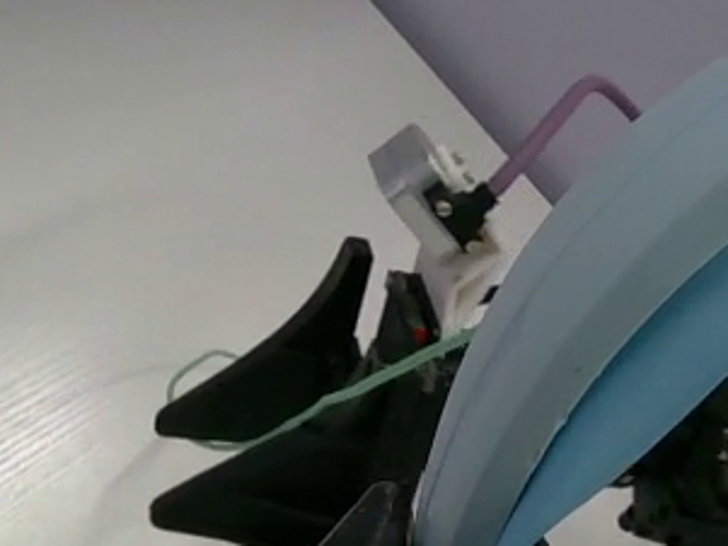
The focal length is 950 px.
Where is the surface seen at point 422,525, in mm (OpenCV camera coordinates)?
(7, 30, 108)

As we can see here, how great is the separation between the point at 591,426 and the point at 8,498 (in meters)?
0.459

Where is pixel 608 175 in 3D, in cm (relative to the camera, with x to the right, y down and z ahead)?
(2.8, -1.1, 10.7)

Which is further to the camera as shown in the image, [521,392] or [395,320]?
[395,320]

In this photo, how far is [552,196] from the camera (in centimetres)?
87.6

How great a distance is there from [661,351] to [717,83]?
31 mm

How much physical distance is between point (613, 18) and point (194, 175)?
36.3 cm

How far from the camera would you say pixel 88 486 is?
523 millimetres

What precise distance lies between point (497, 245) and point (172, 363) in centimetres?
29.0

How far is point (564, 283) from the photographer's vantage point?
100 millimetres

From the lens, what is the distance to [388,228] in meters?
0.755

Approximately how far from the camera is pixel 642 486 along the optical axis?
1.312 feet

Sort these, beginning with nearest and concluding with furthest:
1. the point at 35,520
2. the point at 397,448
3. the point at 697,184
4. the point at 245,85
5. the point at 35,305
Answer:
the point at 697,184
the point at 397,448
the point at 35,520
the point at 35,305
the point at 245,85

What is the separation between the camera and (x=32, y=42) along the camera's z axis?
68.3 centimetres

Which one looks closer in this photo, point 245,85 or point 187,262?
point 187,262

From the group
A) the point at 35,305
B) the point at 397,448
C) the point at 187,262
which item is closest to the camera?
the point at 397,448

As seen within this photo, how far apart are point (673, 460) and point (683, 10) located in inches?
18.65

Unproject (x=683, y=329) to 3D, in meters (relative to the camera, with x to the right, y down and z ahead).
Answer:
(0.036, 0.006, 0.103)

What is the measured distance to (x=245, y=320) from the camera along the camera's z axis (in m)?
0.637

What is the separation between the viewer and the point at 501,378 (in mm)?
102

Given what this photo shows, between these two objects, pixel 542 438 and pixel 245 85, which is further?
pixel 245 85

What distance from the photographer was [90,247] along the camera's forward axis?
611 mm

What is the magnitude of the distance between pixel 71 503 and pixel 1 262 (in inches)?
5.97
